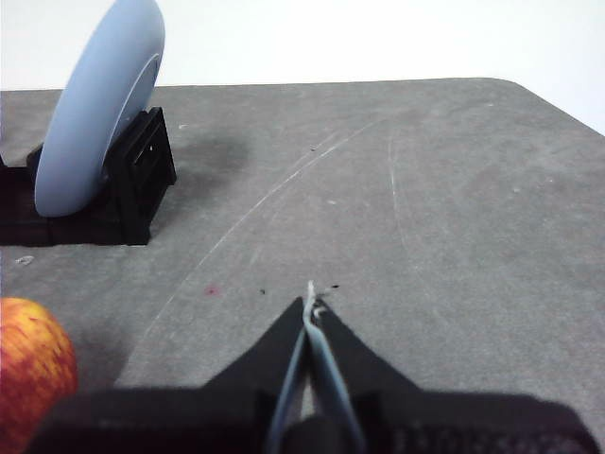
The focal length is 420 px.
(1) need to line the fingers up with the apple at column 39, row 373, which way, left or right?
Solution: Pretty sure it's left.
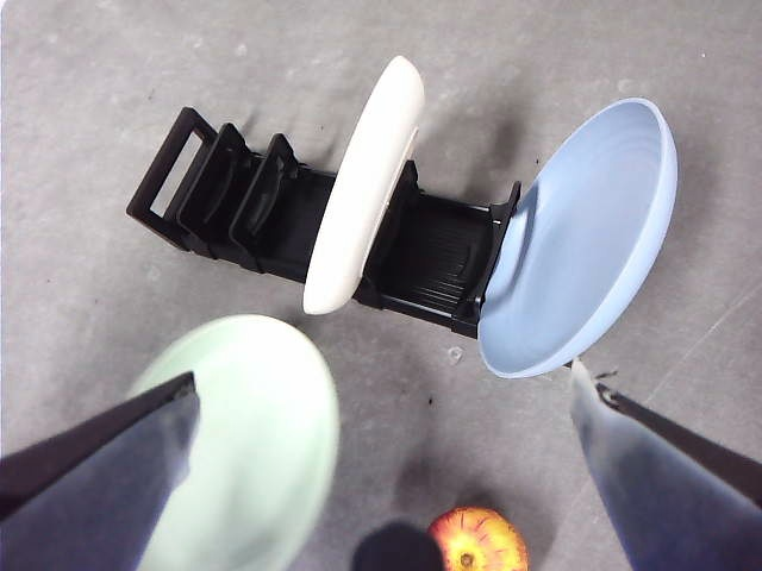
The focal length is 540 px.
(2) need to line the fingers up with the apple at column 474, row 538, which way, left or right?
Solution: Pretty sure it's right.
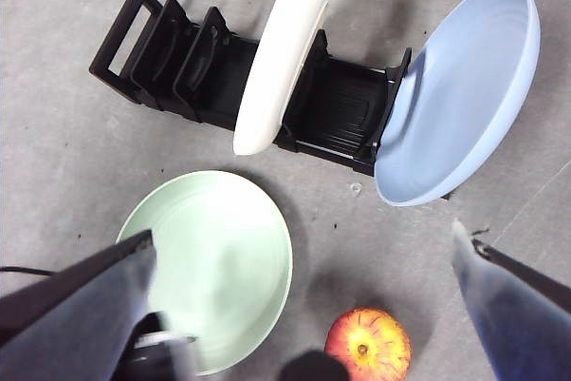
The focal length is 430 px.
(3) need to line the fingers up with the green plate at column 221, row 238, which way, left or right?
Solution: Pretty sure it's left.
